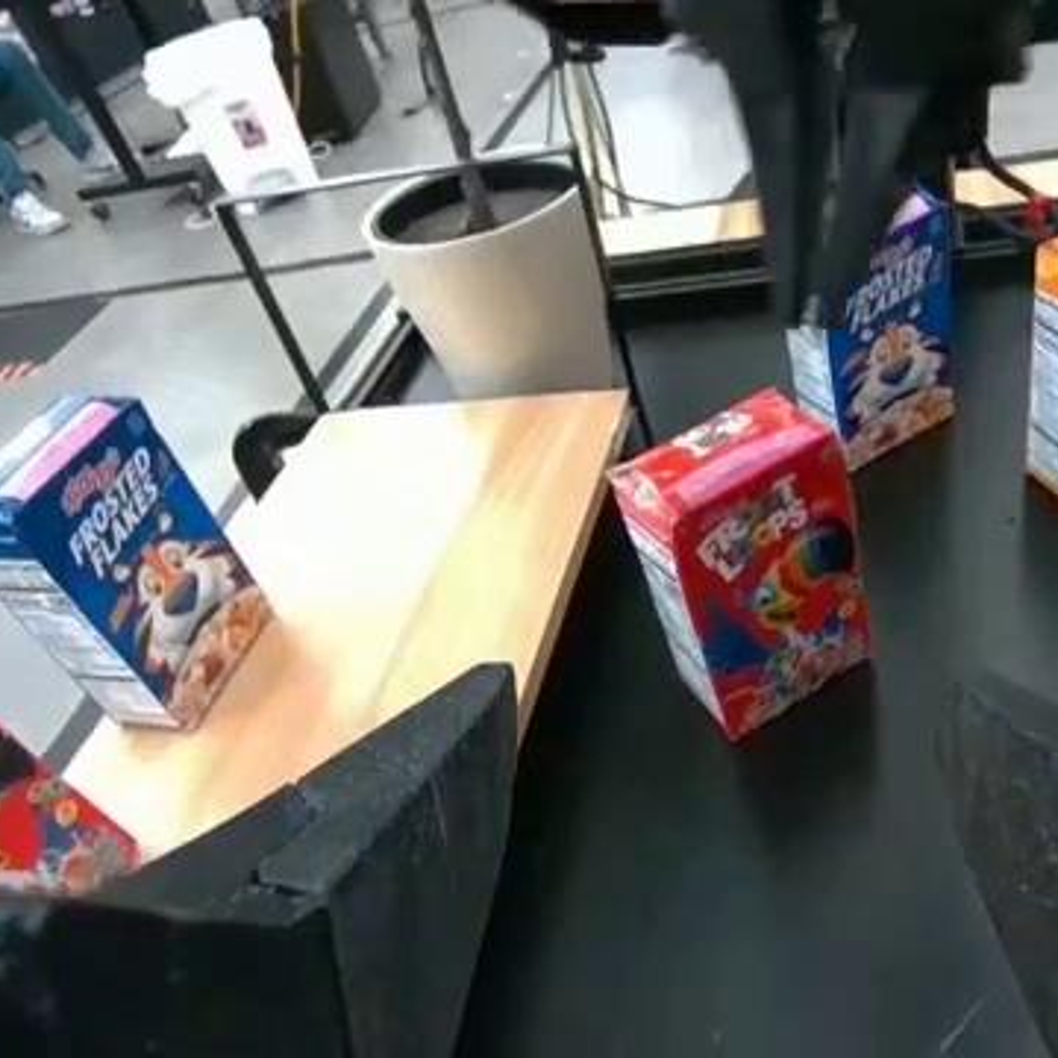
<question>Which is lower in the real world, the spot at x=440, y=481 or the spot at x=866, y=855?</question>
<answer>spot at x=866, y=855</answer>
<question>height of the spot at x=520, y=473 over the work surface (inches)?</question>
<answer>1.7</answer>
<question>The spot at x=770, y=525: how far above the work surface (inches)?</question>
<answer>3.8</answer>
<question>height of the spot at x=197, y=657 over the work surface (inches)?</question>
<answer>2.6</answer>
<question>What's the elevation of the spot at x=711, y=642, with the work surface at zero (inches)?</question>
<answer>2.3</answer>
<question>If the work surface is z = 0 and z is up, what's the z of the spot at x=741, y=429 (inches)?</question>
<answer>4.8</answer>
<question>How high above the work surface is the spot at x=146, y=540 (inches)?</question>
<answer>4.7</answer>
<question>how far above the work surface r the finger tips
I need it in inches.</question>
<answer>9.2</answer>
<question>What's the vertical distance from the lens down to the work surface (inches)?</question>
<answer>12.7</answer>
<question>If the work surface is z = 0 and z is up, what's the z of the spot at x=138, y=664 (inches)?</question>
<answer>3.4</answer>
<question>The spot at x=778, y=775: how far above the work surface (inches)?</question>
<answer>0.0</answer>
